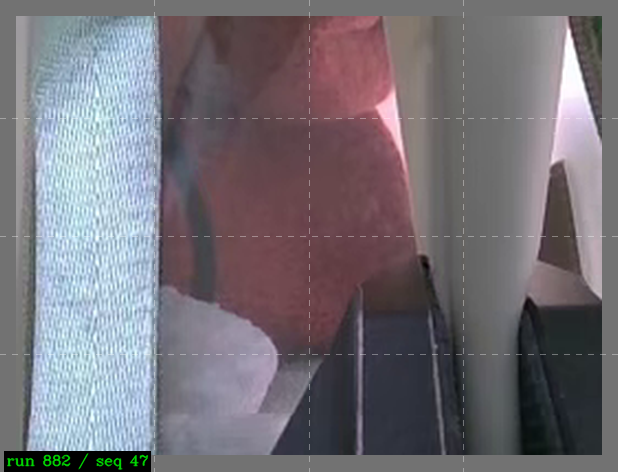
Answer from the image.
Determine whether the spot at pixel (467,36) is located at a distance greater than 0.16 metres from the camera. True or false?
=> false
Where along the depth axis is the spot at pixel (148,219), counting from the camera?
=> 0.122 metres
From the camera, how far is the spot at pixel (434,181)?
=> 0.078 metres
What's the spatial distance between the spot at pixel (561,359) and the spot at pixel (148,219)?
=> 0.070 metres
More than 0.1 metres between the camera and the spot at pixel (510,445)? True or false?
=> false
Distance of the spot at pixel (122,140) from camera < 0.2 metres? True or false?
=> true
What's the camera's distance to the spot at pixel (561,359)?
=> 0.067 metres
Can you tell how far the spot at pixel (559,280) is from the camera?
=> 0.078 metres
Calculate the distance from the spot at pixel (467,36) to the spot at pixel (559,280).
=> 0.024 metres
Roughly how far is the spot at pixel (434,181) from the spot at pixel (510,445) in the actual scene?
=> 0.024 metres
